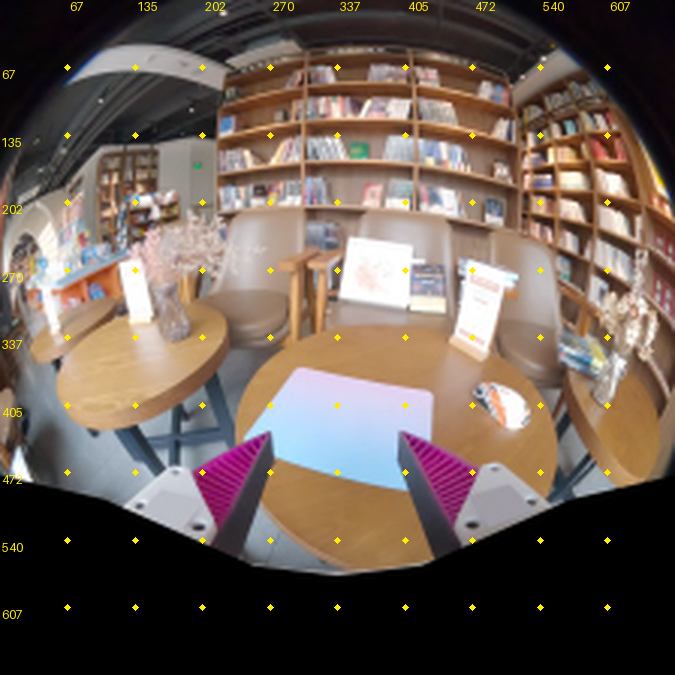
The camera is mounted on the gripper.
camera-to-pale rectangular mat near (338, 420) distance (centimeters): 39.5
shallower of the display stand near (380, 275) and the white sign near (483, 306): white sign
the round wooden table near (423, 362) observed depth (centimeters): 54.3
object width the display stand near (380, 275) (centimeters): 27.0
